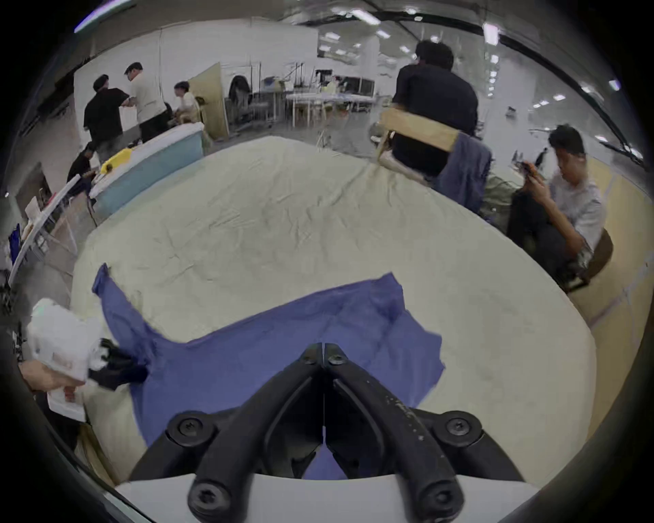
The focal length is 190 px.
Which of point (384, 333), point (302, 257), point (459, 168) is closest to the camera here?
point (384, 333)

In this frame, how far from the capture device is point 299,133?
2.70 meters

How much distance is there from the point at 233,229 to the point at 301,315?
266 mm

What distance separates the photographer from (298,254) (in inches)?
14.49

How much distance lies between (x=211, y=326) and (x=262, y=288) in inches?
4.29

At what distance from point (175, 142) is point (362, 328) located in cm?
95.1

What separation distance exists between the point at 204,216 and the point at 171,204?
0.20 metres

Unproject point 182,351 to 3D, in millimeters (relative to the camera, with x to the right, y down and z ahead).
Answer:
(-229, 142, 228)

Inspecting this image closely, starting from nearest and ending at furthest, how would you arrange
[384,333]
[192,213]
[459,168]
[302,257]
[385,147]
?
[384,333], [302,257], [192,213], [459,168], [385,147]

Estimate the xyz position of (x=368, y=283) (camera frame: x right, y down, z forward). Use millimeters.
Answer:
(71, 36, 325)

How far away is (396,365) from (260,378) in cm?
18.5

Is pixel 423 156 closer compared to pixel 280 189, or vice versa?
pixel 280 189

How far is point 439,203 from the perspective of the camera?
0.53 m

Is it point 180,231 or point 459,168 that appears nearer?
point 180,231

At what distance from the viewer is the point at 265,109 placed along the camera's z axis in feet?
8.66

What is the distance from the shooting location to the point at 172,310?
274mm

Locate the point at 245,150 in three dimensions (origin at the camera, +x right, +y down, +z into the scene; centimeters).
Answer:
(-38.5, -52.4, 75.7)

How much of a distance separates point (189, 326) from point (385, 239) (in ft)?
1.37

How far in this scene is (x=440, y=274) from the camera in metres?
0.35

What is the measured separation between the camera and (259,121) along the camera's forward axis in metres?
2.98

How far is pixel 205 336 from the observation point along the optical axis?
25.2 cm

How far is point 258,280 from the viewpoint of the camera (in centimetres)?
32.7

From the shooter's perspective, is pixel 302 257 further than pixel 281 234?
No
